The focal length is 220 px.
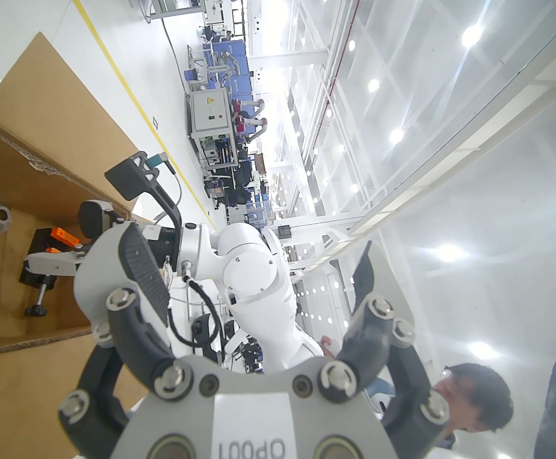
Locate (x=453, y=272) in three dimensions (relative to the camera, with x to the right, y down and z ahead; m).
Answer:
(2.531, 0.620, 3.262)

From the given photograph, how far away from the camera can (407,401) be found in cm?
7.4

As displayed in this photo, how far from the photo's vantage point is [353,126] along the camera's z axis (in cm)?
519.9

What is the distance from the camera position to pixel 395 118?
414.6 cm

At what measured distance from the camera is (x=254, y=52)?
5691 millimetres

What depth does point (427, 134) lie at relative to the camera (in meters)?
3.332

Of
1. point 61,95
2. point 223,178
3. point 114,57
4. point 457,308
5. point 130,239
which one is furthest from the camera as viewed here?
point 223,178

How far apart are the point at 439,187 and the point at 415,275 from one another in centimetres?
159.7

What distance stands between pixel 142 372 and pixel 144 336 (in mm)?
11

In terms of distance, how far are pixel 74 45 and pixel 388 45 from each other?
496.1cm

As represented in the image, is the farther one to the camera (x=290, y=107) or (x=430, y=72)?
(x=290, y=107)

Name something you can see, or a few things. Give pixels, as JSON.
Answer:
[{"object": "ceiling", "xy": [443, 103]}]

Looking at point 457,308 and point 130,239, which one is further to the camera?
point 457,308

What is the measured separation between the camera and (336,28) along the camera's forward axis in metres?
5.103

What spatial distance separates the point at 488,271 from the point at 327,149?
187.42 inches

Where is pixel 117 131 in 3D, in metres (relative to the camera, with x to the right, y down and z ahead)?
(-0.316, -0.193, 0.408)

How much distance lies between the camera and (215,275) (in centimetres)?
31.7

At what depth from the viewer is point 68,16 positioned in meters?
1.057
